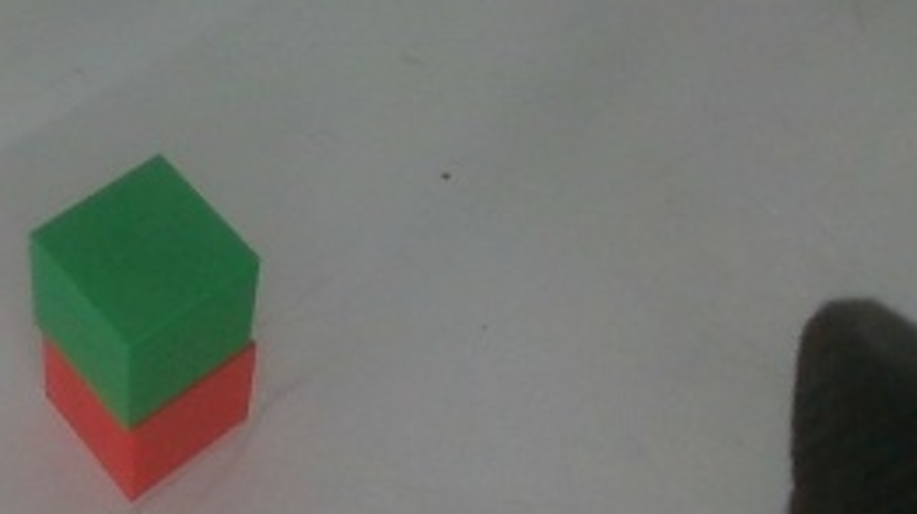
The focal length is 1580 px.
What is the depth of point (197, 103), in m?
0.68
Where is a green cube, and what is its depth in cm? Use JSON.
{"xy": [145, 270], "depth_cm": 46.8}
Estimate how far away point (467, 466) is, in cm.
55.7
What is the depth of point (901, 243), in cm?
62.9
